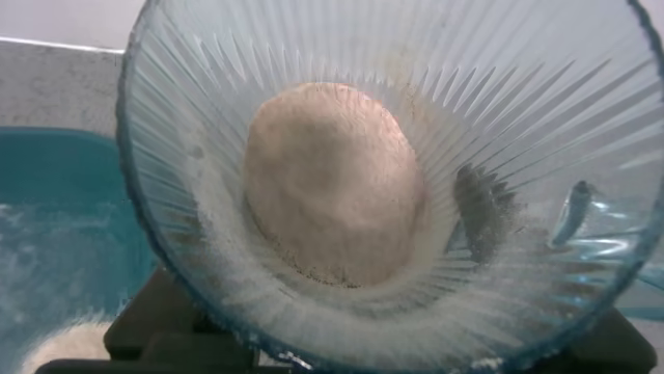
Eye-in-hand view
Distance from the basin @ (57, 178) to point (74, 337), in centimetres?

roughly 11.3 cm

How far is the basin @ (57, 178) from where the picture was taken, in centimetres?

roughly 23.8 cm

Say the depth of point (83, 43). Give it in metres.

roughly 0.325 m

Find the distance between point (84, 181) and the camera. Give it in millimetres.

roughly 242 mm

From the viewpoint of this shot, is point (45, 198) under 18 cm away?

no

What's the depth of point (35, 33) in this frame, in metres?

roughly 0.313 m

